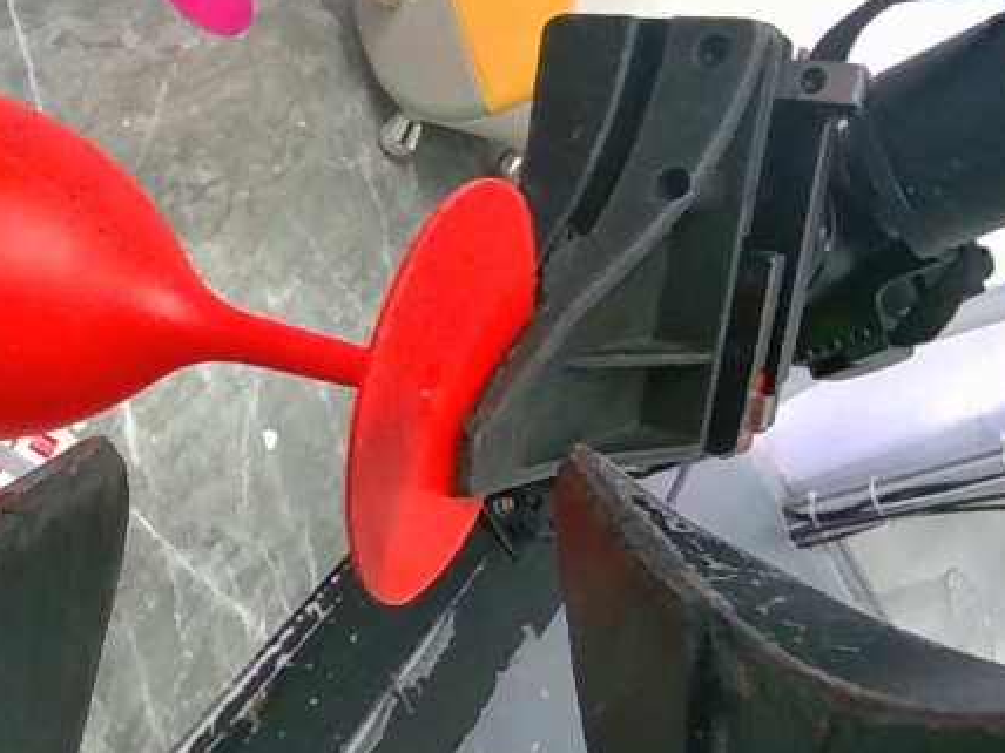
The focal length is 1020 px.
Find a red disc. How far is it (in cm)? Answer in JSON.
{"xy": [459, 296], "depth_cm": 17.7}
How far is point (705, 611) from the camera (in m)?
0.084
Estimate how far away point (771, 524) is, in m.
0.870
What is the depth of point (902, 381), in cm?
84.6
